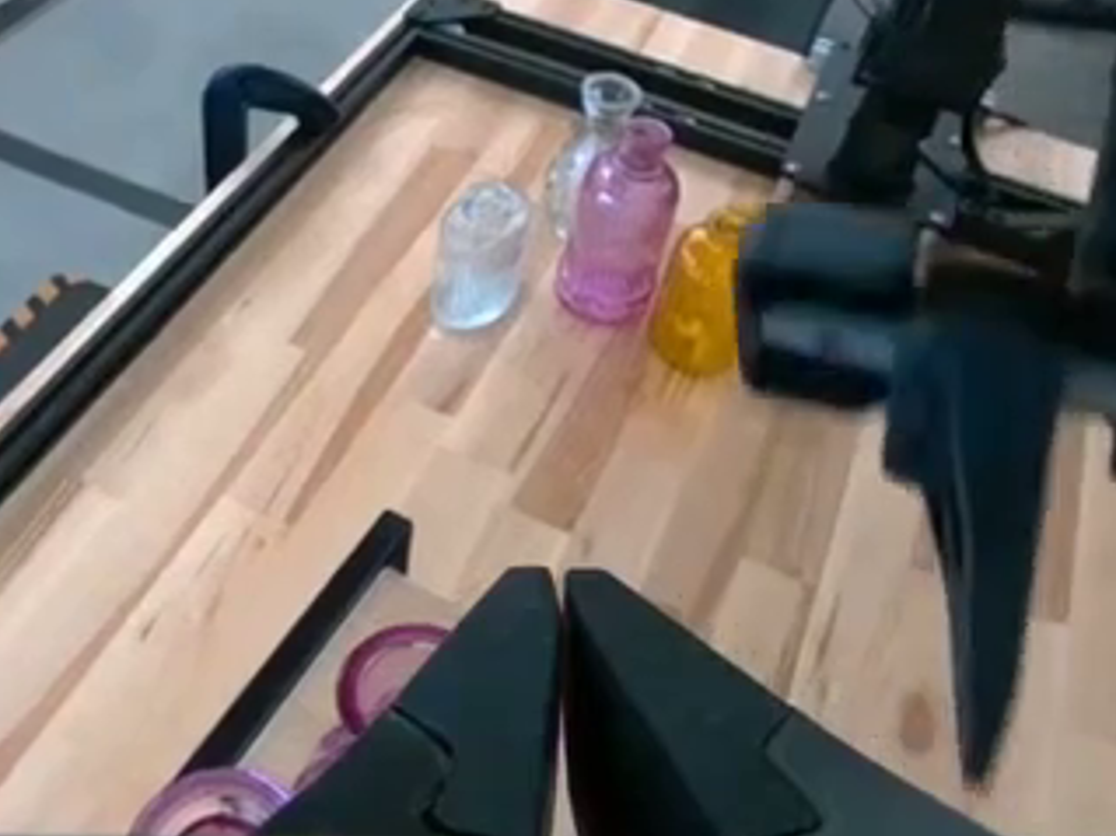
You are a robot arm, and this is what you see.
Need depth of the yellow vase at pixel 694,313 from the camera. Report lengths in centimetres. Number only.
Answer:
68.3
To pick up the pink vase at pixel 624,201, how wide is it across in centimetres? Number only.
Answer:
5.9
So how long's the pink vase at pixel 624,201 in centimetres? Number only.
Answer:
12.7
Range to the pink vase at pixel 624,201 in centimetres? Number only.
Answer:
67.2
